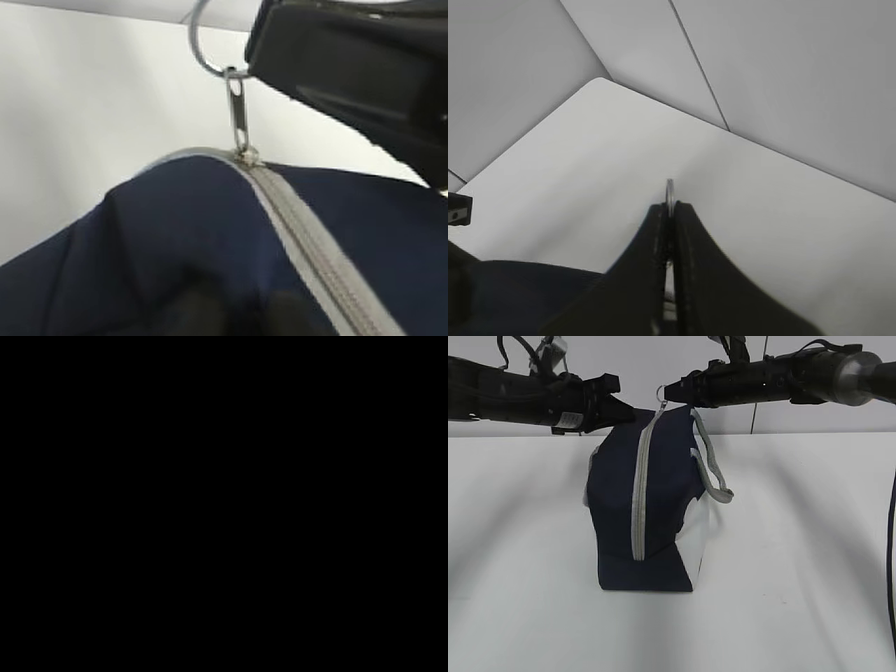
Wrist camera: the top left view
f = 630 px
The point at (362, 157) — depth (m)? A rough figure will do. 0.59
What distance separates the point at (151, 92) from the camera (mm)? 454
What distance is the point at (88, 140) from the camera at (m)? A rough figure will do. 0.39
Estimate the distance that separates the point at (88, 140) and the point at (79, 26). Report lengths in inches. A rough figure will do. 4
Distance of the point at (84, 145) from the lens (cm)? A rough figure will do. 39
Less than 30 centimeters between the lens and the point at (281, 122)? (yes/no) no
